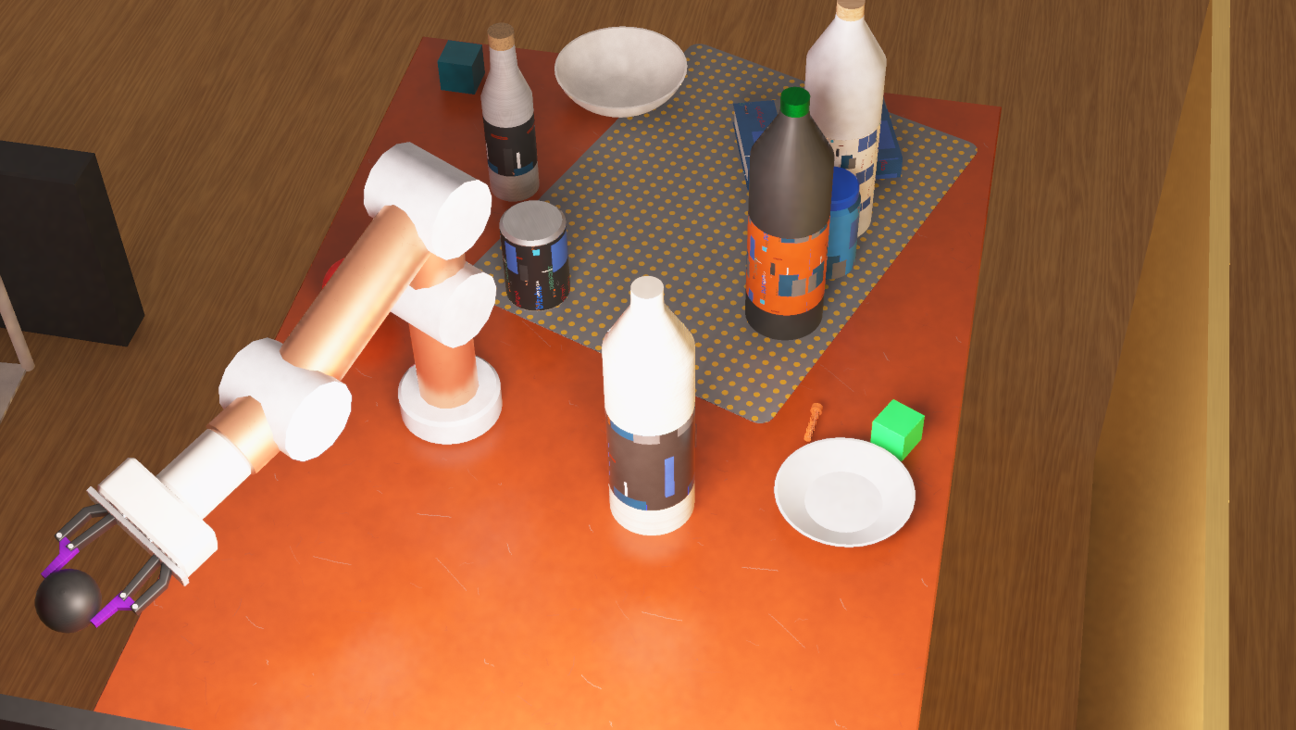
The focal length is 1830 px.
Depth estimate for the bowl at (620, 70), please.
roughly 8 ft
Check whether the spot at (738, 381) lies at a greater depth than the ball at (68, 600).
yes
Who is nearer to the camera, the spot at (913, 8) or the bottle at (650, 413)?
the bottle at (650, 413)
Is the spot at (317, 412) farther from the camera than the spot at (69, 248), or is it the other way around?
the spot at (69, 248)
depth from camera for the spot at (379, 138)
roughly 8 ft
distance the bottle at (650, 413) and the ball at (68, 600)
roughly 2 ft
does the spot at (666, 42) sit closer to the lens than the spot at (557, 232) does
no
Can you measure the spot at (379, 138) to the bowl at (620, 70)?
roughly 1 ft
